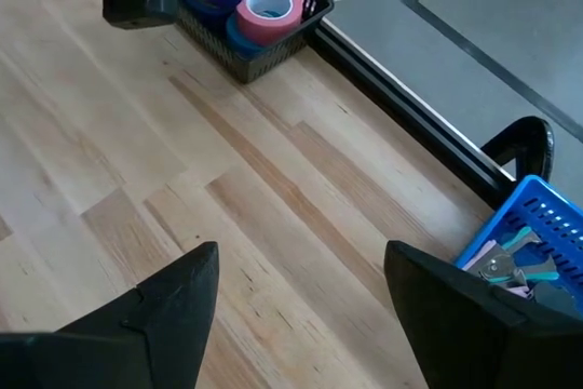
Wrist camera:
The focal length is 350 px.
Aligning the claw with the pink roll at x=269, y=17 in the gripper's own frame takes 15 mm to the left and 94 mm up.
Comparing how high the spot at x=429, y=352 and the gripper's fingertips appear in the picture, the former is lower.
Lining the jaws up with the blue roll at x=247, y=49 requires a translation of 35 mm to the left and 68 mm up.
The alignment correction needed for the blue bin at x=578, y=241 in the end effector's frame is 224 mm to the right and 72 mm down.
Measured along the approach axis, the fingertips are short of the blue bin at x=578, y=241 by 141 mm.
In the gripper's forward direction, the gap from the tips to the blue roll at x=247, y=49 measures 256 mm.
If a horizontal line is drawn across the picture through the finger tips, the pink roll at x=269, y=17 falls above it.
